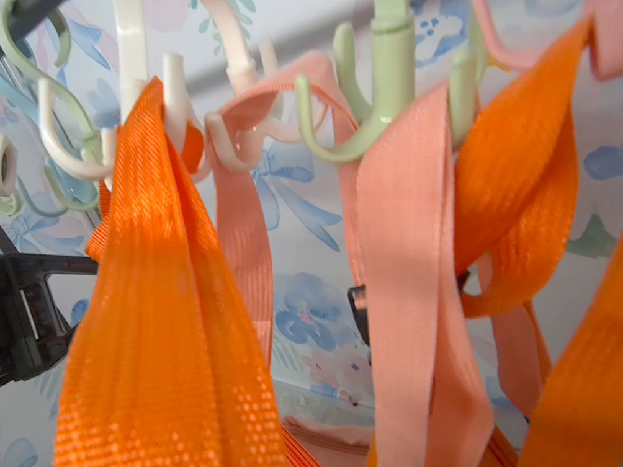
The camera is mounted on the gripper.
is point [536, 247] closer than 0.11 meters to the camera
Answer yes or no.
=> No
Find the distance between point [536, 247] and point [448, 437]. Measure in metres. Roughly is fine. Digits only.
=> 0.08
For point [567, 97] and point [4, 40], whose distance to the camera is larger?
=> point [4, 40]
